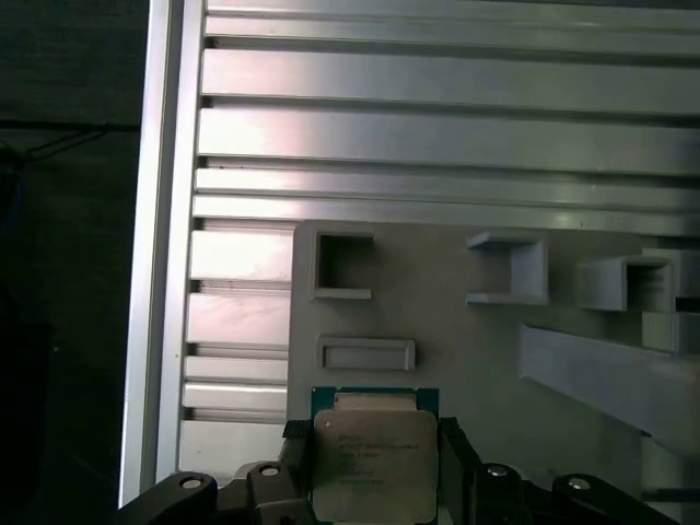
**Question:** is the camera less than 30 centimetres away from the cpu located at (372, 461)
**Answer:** Yes

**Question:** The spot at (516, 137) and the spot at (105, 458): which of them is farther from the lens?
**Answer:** The spot at (105, 458)

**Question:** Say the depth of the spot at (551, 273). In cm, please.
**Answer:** About 26.8 centimetres

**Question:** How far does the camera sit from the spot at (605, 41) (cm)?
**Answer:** About 28.3 centimetres

